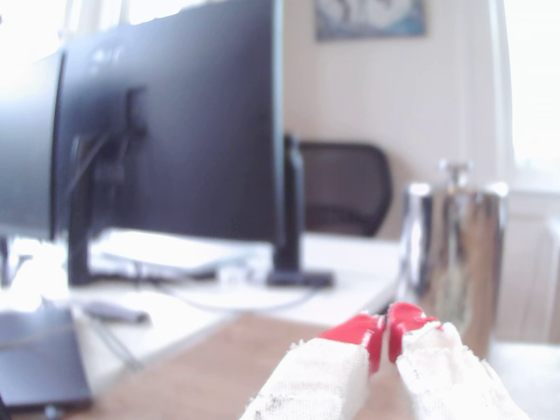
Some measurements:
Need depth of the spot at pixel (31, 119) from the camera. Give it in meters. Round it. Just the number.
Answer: 0.69
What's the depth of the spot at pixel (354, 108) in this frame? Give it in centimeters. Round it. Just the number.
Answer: 214
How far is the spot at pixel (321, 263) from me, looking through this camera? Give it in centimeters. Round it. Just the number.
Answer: 96
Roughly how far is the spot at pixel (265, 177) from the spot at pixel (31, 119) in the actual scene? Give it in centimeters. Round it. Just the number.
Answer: 40
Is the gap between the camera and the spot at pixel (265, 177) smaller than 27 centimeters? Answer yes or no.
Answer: no
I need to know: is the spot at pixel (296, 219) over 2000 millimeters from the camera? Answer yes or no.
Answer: no
